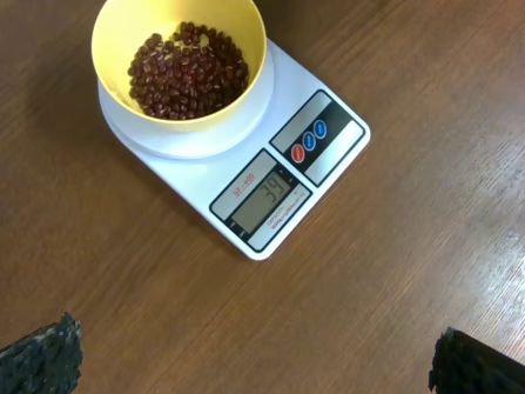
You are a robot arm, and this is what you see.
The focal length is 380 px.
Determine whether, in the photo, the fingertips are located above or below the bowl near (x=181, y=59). Below.
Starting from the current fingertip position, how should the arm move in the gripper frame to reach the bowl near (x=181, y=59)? 2.5 inches left, 1.9 inches up, 9.9 inches forward.
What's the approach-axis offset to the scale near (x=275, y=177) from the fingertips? ~8.8 inches.
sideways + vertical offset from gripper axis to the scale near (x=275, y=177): 0.4 inches right, 1.5 inches down.
